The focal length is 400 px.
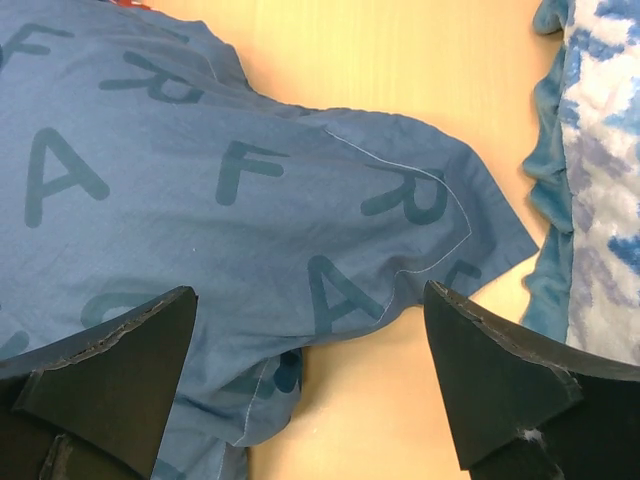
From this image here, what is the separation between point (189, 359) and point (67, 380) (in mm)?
170

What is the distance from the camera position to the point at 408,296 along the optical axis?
0.923 ft

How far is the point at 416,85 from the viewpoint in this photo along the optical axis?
0.355 meters

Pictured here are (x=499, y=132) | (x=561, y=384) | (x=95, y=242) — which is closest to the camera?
(x=561, y=384)

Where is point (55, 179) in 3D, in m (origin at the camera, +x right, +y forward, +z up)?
(-0.153, 0.224, 0.036)

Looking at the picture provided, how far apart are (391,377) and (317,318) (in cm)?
11.4

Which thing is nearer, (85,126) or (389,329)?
(85,126)

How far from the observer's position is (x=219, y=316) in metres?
0.236

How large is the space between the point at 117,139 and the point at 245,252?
100mm

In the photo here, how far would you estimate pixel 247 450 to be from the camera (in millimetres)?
352

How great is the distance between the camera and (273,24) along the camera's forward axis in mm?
425

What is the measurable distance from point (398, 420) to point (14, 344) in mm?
266

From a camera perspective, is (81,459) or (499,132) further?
(499,132)

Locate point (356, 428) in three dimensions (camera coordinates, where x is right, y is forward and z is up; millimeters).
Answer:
(28, 324, -153)

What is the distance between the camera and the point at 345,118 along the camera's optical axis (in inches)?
11.42

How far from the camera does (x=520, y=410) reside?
0.078m

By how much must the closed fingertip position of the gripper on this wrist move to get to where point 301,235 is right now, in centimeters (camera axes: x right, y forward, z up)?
(-0.7, 9.2, 2.4)

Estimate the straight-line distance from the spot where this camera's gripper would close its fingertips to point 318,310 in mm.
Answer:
100

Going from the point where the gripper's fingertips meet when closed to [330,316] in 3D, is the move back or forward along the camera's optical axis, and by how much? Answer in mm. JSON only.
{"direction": "forward", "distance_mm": 100}

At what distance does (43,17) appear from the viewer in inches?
10.93

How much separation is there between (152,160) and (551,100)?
0.918 feet

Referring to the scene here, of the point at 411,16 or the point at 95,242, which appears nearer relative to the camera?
the point at 95,242

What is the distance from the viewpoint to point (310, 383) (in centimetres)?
34.3

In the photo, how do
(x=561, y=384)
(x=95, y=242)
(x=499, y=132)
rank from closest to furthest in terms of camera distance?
(x=561, y=384) → (x=95, y=242) → (x=499, y=132)

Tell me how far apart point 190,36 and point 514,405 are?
371mm

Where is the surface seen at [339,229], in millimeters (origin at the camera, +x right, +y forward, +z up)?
(11, 247, 8)

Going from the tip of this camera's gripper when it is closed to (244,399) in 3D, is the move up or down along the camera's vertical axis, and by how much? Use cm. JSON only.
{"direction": "down", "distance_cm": 8.9}
